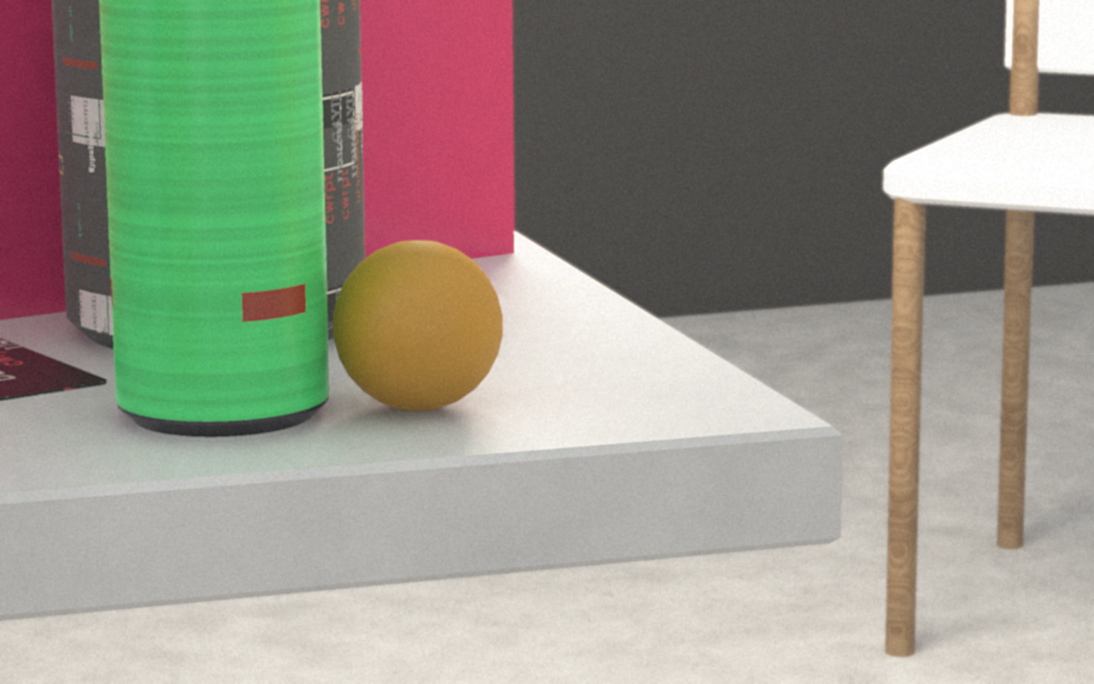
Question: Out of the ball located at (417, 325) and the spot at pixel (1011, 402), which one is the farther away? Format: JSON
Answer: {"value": "spot at pixel (1011, 402)"}

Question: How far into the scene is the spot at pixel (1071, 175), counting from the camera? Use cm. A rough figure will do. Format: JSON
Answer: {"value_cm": 240}

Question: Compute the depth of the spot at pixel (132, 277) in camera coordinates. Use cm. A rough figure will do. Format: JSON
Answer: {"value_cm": 66}

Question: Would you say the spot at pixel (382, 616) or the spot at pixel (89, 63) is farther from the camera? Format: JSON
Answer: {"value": "spot at pixel (382, 616)"}

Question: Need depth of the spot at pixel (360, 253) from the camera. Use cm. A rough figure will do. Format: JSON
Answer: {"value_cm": 77}

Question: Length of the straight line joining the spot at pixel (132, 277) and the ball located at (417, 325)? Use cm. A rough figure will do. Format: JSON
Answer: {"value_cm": 7}

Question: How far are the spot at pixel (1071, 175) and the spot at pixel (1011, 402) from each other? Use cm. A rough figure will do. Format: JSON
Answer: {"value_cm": 49}

